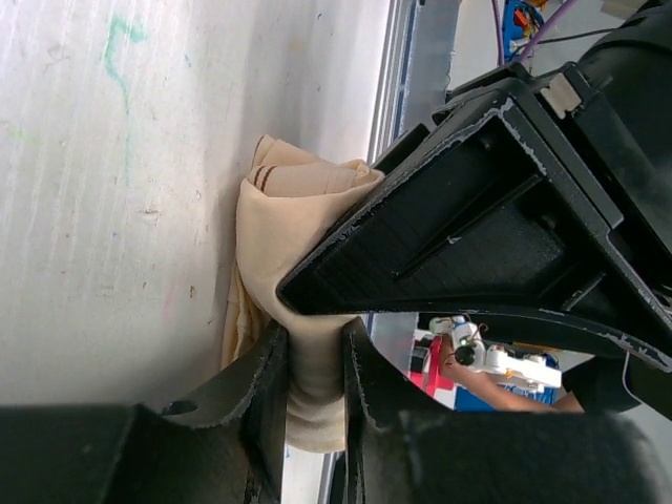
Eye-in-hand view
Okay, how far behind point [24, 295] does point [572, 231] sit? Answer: 46 mm.
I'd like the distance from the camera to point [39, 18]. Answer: 67 mm.
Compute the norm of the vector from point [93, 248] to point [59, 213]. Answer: 10 mm.
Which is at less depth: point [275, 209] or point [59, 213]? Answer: Point [59, 213].
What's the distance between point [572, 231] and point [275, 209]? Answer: 86 mm.
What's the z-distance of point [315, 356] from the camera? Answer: 130 mm.
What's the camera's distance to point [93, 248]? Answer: 83 mm.
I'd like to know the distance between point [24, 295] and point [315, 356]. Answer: 80 mm.
